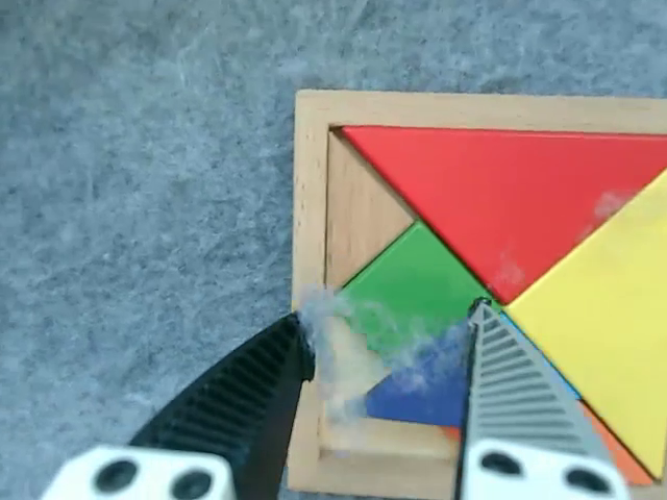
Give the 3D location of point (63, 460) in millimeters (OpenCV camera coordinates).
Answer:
(-88, 69, 155)

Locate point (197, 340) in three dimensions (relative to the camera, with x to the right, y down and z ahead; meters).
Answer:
(-0.042, 0.028, 0.148)

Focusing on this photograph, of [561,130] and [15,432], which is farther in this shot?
[15,432]

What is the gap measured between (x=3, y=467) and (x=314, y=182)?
0.141 m

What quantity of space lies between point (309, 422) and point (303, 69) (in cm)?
10.5

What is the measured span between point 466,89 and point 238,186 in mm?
73

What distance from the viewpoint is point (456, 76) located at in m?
0.137

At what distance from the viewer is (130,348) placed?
0.490 feet

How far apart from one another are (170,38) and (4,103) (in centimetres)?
5.5

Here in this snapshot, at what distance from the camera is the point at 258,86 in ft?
0.457

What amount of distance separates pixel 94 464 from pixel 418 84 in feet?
0.396

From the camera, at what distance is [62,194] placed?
145 mm

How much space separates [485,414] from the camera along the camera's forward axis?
0.088 m

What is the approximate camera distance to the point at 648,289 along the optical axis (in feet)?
0.430

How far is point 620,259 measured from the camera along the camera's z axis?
5.13 inches

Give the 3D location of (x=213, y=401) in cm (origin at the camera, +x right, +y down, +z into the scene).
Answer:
(-2.4, 3.0, 9.4)

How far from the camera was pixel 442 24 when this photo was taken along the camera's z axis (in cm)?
13.5

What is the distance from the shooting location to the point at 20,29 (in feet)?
0.461

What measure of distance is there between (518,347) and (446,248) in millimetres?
36
